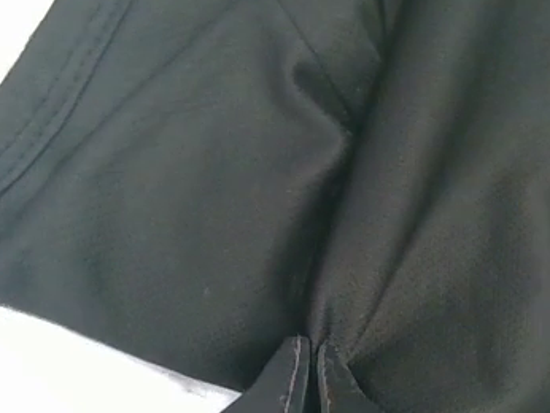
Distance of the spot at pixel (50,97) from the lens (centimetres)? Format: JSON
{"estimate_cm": 13.7}

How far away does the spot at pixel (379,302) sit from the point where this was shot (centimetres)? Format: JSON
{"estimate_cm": 14.5}

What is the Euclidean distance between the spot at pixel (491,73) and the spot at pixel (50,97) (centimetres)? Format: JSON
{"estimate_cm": 10.3}

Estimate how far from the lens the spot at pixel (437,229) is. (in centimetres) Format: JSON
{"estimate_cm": 15.0}

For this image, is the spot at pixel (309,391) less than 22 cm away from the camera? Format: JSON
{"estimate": true}

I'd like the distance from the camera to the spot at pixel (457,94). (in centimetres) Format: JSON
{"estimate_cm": 15.2}

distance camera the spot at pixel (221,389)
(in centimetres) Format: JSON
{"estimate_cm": 14.2}

